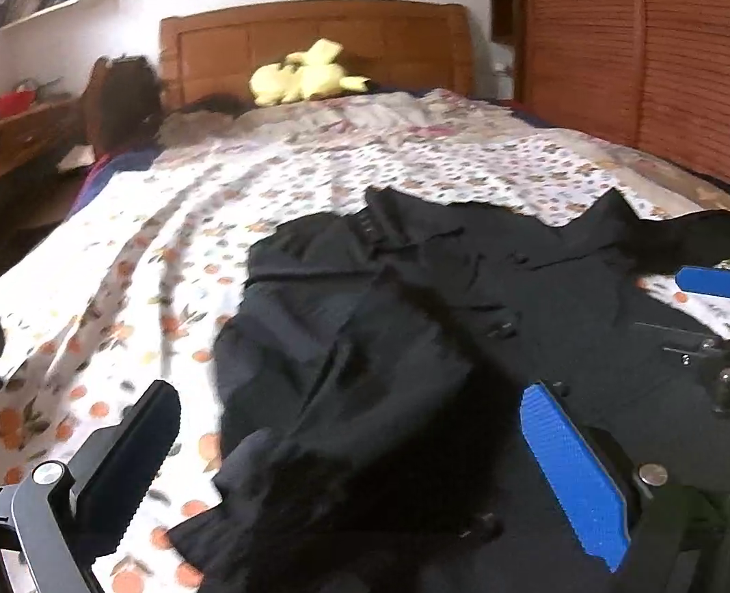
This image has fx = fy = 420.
Query: Which sits in front relative to the camera, the surface at 397,254 or the surface at 58,349?
Result: The surface at 58,349 sits closer.
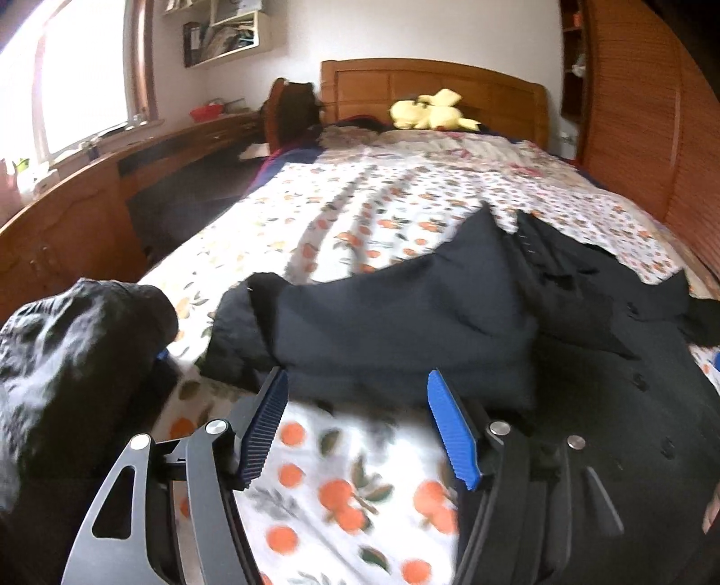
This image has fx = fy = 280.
Query: Which sits in front relative to the camera, the surface at 283,486 or the surface at 555,254?
Result: The surface at 283,486 sits closer.
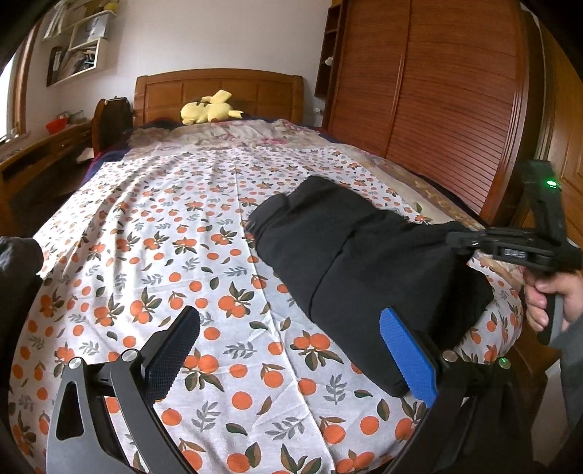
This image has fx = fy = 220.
Query: Which sits in front relative to the camera, the surface at 229,232 or the surface at 398,255?
Result: The surface at 398,255 sits closer.
